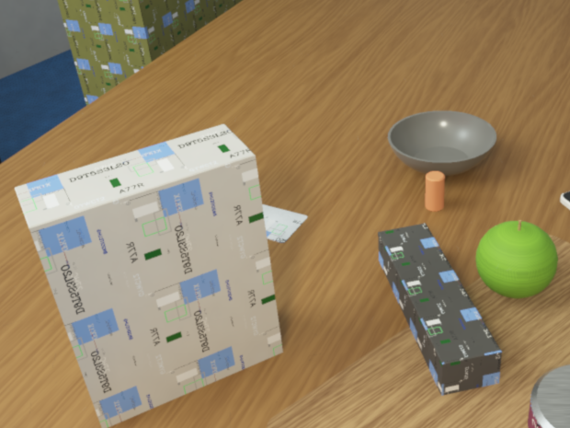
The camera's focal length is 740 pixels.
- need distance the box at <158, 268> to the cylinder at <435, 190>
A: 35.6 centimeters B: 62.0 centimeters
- A
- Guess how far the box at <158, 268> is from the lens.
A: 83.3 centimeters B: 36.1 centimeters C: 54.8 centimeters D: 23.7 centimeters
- C
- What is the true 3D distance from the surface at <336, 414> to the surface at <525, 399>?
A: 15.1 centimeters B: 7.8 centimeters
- A
